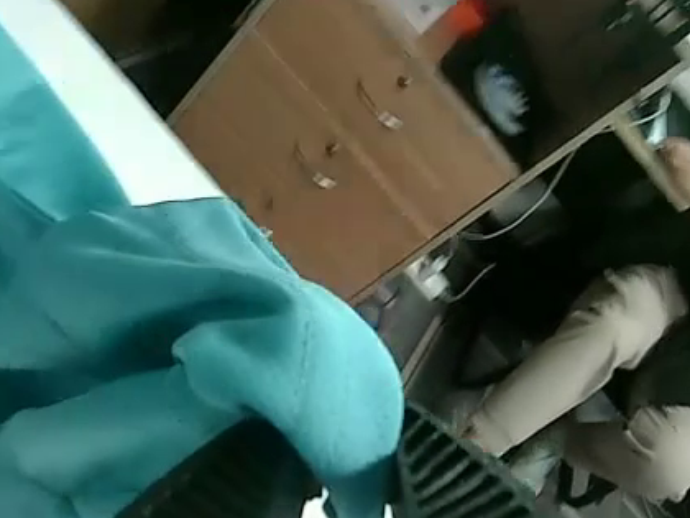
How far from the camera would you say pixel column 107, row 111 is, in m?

0.572 metres

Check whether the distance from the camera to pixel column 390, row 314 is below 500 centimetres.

Yes

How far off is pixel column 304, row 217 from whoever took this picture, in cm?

153.1 centimetres

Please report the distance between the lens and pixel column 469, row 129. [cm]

132.3 centimetres

